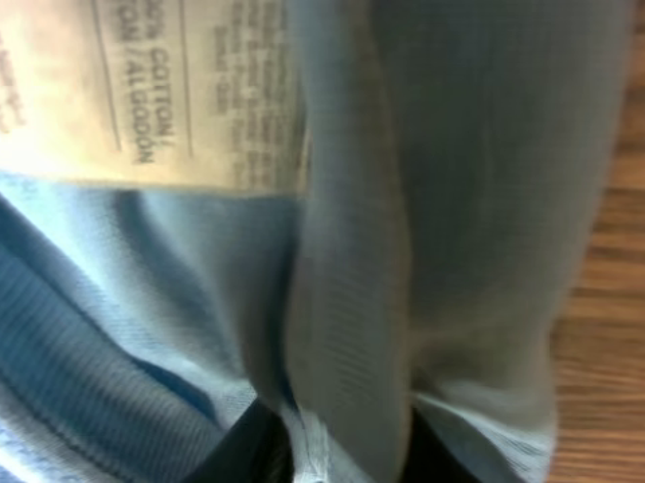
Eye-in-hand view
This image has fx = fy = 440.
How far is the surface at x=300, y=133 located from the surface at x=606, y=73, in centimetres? 4.7 centimetres
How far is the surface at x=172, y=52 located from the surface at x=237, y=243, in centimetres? 3.5 centimetres
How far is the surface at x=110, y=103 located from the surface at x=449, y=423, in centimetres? 9.4 centimetres
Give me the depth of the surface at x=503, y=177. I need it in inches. 2.9 inches
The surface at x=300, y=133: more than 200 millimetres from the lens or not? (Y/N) N
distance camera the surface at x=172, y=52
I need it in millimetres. 68 millimetres
